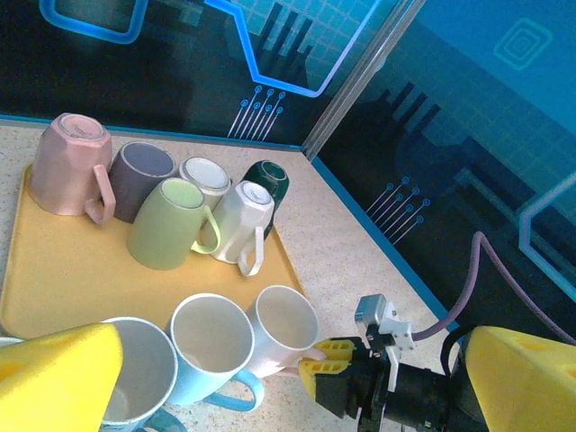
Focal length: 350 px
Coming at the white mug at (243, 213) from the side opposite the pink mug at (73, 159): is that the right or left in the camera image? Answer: Right
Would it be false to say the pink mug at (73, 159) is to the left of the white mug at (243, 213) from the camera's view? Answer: No
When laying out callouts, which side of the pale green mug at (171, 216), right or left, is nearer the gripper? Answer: Right
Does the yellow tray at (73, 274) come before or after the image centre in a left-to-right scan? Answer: Before
